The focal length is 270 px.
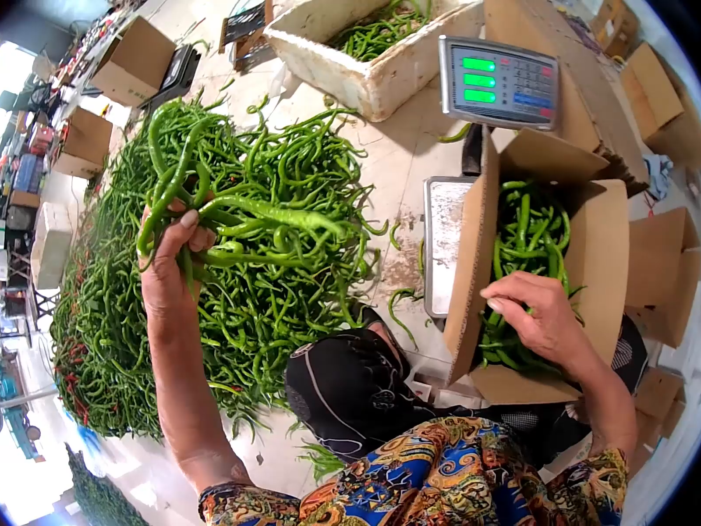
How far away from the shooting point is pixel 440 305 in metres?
0.581

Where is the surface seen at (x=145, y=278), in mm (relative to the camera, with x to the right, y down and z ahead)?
(-191, 14, 198)

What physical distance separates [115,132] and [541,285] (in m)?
1.831

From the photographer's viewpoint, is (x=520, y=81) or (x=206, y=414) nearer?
(x=206, y=414)

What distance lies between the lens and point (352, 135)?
2.366 ft

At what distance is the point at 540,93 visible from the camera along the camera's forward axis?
315 mm

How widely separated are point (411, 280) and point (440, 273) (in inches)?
4.43

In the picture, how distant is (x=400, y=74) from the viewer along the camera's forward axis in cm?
54.1

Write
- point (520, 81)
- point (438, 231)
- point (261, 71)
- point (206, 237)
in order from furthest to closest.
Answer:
point (261, 71), point (438, 231), point (520, 81), point (206, 237)

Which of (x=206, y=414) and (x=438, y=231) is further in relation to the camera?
(x=438, y=231)

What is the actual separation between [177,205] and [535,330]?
37.2cm

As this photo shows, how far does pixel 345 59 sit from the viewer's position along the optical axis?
480mm

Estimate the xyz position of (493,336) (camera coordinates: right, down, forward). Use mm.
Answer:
(232, 117, 378)

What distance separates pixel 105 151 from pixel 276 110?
3.491ft

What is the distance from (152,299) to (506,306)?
358 millimetres

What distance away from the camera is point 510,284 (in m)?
0.240

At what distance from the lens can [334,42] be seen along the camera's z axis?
0.701m

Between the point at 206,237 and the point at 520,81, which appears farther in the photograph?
the point at 520,81

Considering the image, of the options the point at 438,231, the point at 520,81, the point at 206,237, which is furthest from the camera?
the point at 438,231

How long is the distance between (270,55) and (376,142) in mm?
650

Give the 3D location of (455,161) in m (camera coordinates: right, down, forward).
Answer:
(0.299, -0.286, 0.680)

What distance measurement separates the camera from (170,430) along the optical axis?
219 mm

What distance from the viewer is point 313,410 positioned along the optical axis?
0.264 metres
